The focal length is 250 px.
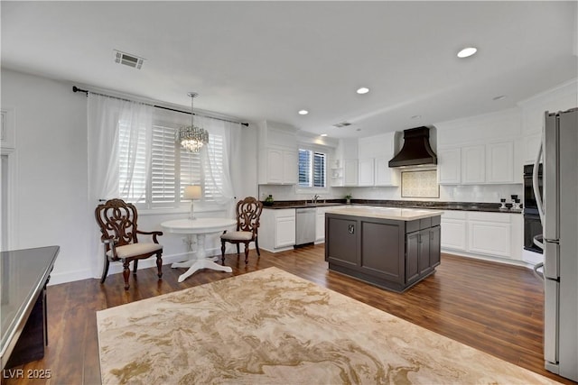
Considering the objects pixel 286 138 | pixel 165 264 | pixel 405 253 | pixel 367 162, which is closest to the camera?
pixel 405 253

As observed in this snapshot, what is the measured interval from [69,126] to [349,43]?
3.72 meters

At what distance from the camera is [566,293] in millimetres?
1702

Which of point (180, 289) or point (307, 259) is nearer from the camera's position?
point (180, 289)

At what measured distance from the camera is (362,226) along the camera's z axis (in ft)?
11.4

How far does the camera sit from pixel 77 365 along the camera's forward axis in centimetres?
181

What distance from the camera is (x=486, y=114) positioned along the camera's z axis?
4.65 metres

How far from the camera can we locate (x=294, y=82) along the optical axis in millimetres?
3328

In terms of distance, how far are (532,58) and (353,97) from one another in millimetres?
1989

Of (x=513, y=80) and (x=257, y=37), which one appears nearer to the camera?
(x=257, y=37)

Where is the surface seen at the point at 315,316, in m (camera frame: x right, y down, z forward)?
(0.26, 1.21, 2.47)

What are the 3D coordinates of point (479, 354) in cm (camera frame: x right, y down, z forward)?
(142, 122, 190)

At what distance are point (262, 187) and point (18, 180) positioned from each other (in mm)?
3654

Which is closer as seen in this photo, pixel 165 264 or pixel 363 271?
pixel 363 271

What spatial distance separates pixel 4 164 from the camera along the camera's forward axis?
3.06 meters

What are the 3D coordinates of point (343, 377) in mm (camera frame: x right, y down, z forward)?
(362, 1225, 1676)

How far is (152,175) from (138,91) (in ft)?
4.14

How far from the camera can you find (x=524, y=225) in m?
3.96

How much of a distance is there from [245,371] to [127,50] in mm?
3105

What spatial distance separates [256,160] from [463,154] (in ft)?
13.6

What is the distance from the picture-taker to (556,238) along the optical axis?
1758mm

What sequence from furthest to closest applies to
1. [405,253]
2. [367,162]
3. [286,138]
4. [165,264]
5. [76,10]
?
[367,162] > [286,138] > [165,264] > [405,253] > [76,10]

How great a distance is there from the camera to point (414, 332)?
2191 millimetres
